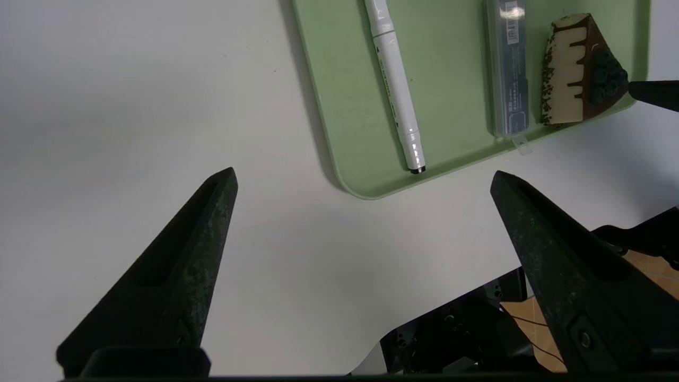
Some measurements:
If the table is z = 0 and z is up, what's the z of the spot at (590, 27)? around 4.5 centimetres
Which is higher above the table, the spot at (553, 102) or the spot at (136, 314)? the spot at (136, 314)
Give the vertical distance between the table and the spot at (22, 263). around 0.0 centimetres
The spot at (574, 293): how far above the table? around 21.6 centimetres
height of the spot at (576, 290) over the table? around 21.7 centimetres
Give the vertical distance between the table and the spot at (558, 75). around 2.1 centimetres
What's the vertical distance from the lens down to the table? around 26.7 centimetres
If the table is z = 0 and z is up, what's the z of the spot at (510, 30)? around 1.9 centimetres
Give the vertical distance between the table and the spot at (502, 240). around 0.0 centimetres
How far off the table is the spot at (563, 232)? around 20.6 centimetres
